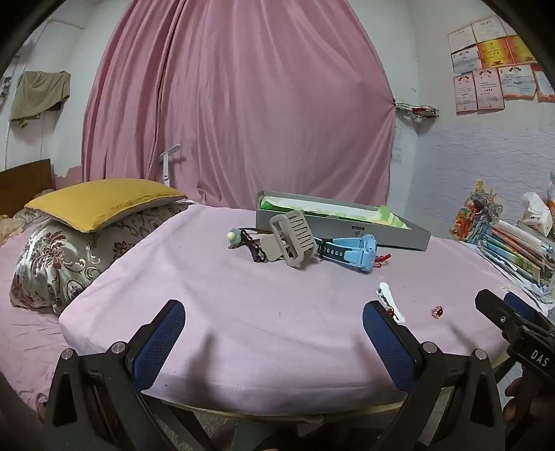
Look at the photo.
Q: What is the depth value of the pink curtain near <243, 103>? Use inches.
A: roughly 45.0 inches
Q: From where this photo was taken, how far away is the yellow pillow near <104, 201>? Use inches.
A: roughly 17.4 inches
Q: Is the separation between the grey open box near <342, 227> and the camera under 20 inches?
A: yes
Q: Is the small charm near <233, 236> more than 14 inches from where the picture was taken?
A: no
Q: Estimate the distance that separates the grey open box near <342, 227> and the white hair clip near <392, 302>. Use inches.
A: roughly 6.3 inches
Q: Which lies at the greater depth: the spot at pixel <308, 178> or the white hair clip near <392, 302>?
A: the spot at pixel <308, 178>
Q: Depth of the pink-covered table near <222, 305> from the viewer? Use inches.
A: roughly 6.8 inches
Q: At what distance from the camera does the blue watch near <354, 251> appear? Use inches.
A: roughly 9.7 inches
